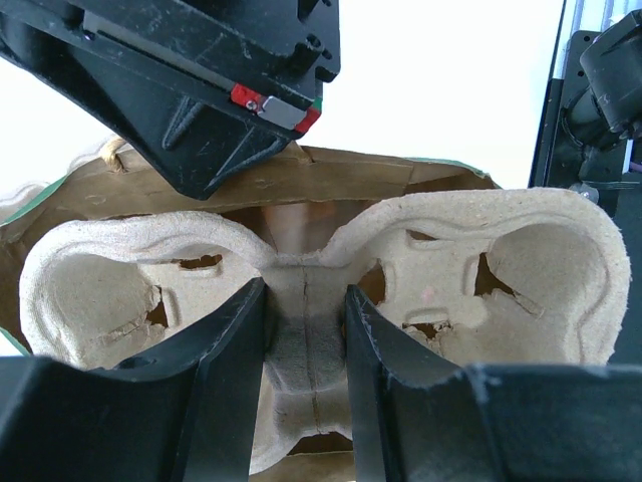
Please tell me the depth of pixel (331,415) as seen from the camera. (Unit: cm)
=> 14.1 cm, roughly.
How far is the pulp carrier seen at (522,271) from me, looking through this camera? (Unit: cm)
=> Roughly 14.3 cm from the viewpoint.
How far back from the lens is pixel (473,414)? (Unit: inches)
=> Somewhere near 1.3 in.
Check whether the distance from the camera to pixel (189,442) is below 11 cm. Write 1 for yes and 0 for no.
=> 1
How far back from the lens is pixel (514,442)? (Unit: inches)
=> Pixel (514,442) sits about 1.2 in away.
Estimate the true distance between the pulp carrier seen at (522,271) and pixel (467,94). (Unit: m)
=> Estimated: 0.354 m.
